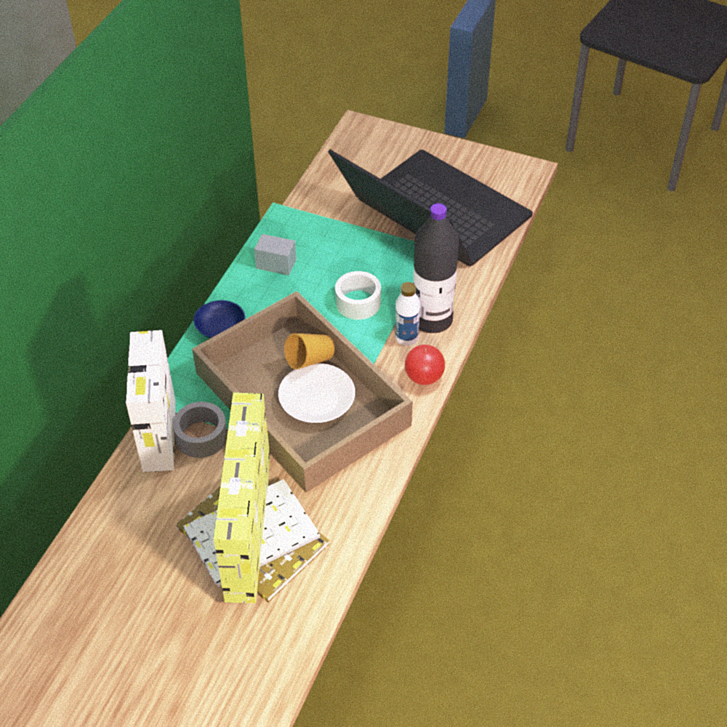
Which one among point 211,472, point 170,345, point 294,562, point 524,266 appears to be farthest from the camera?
point 524,266

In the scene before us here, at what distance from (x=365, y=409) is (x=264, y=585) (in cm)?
44.3

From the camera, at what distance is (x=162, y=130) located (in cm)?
278.2

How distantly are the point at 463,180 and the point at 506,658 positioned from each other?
1.16 metres

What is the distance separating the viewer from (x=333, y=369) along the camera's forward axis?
246.2 centimetres

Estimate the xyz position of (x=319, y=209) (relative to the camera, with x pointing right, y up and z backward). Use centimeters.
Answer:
(-10.2, 35.9, -281.8)

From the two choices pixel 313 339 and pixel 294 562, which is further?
pixel 313 339

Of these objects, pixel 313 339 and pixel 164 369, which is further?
pixel 313 339

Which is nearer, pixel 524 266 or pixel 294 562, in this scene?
pixel 294 562

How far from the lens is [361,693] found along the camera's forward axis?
2893 mm

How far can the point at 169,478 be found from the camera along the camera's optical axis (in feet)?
7.61

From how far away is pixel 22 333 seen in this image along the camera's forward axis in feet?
8.10

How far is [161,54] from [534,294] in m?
1.53

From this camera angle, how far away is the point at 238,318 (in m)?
2.58

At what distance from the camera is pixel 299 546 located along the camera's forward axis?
219.8cm

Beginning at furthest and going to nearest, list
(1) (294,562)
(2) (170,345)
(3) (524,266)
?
(3) (524,266)
(2) (170,345)
(1) (294,562)

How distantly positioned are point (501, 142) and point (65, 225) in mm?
2112

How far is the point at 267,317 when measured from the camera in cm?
251.0

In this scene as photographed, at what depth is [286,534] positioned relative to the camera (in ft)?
7.24

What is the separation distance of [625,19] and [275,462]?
2.28 metres

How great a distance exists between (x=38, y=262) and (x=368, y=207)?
0.78 meters

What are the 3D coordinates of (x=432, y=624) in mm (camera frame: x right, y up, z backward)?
(170, -648, -3010)

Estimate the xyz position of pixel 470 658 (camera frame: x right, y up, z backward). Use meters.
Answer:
(0.259, -0.717, -2.951)
